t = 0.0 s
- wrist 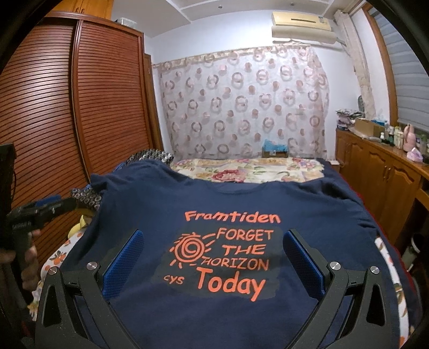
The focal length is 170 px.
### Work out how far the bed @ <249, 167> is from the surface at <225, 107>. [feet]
Best guess: 3 feet.

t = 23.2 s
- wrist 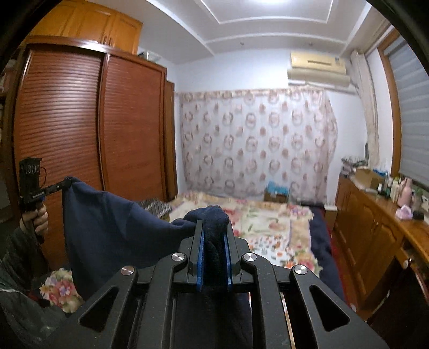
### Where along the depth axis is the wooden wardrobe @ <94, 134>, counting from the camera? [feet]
3 feet or so.

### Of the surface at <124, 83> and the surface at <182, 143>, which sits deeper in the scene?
The surface at <182, 143> is deeper.

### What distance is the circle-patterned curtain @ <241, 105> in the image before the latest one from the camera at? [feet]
Its depth is about 6 feet.

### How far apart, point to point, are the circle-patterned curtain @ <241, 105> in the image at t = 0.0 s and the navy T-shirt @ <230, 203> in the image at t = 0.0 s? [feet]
Best guess: 6 feet.

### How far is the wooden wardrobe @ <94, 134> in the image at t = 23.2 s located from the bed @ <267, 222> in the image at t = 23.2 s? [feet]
About 5 feet.

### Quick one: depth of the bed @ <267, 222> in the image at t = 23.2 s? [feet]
Close to 4 feet.

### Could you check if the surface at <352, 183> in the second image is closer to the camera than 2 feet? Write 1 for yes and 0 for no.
0

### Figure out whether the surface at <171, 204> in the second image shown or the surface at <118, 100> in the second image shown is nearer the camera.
The surface at <118, 100> in the second image shown is closer to the camera.

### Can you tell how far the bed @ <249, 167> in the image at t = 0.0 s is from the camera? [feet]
4 feet from the camera.

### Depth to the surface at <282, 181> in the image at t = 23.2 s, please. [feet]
Looks like 7 feet.

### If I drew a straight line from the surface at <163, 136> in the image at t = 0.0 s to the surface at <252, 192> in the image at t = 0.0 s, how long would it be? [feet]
My estimate is 7 feet.

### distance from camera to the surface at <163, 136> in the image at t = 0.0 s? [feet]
Roughly 7 feet.

